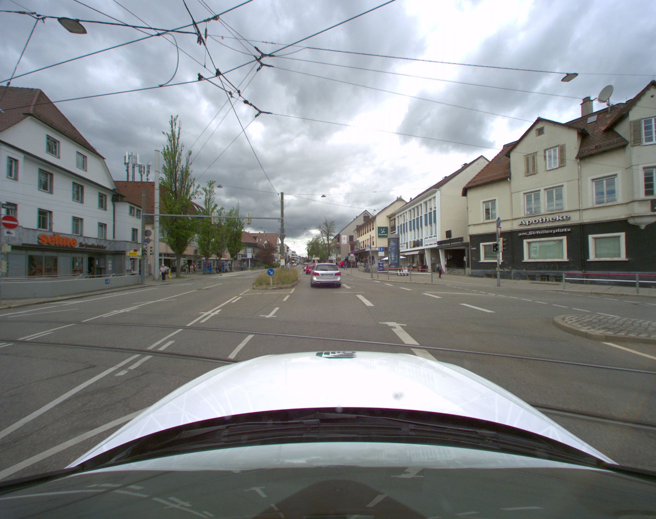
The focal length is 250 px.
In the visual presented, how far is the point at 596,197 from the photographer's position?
17028 mm

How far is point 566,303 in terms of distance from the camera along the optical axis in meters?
8.65

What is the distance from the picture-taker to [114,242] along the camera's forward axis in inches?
1035

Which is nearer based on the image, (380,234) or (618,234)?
(618,234)

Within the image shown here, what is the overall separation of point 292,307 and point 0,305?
12.1 meters

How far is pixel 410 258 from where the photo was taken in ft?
128

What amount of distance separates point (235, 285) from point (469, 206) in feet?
73.2

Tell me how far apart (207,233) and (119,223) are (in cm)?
1188

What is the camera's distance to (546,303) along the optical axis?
842 cm

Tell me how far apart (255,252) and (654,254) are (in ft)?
248

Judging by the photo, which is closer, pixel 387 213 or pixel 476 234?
pixel 476 234

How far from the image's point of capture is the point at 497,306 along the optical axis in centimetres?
792

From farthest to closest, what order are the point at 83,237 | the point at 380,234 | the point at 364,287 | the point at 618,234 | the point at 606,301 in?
the point at 380,234 > the point at 83,237 > the point at 618,234 > the point at 364,287 > the point at 606,301

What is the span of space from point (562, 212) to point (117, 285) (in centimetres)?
3291

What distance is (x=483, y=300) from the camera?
898 centimetres

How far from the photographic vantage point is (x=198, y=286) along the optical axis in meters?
16.0

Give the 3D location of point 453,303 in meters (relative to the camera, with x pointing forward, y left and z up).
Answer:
(8.37, -4.14, -1.52)

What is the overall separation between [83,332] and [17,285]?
1191cm

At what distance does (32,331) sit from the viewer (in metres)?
5.66

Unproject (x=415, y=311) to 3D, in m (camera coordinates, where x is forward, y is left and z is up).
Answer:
(7.09, -2.39, -1.51)

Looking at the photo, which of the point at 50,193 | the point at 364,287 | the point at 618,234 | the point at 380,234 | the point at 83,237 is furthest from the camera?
the point at 380,234

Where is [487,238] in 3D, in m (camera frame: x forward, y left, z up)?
(22.74, -14.33, 1.77)

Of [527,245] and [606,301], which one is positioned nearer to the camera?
[606,301]
